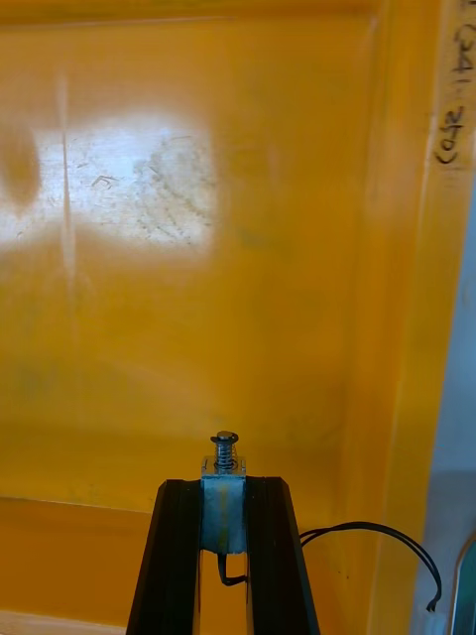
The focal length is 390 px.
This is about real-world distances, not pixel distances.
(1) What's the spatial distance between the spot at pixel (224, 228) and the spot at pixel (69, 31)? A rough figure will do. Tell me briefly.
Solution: The distance is about 0.12 m.
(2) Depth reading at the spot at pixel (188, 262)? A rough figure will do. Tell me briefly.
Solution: Somewhere near 0.20 m.
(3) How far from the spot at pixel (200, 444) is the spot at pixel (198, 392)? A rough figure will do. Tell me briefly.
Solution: About 0.03 m.
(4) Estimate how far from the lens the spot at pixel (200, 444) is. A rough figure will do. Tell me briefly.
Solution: Its depth is about 0.22 m.
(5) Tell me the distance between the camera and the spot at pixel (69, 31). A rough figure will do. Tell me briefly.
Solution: The camera is 0.18 m from the spot at pixel (69, 31).
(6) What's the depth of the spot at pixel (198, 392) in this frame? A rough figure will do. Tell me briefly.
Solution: Approximately 0.22 m.
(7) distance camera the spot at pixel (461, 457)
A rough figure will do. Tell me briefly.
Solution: Close to 0.21 m.
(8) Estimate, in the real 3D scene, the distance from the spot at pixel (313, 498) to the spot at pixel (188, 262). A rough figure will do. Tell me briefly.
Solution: I'd say 0.15 m.
